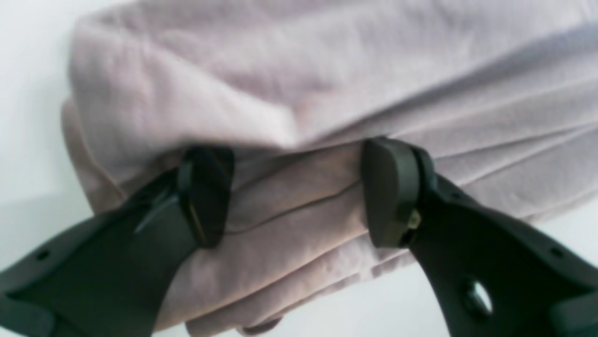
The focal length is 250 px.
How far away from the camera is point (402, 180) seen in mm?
76

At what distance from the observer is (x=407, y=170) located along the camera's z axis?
0.253 ft

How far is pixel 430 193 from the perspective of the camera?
7.7cm

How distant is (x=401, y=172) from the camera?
77 millimetres

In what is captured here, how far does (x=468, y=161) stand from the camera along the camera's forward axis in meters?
0.11

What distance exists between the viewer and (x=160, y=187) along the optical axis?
8.0cm
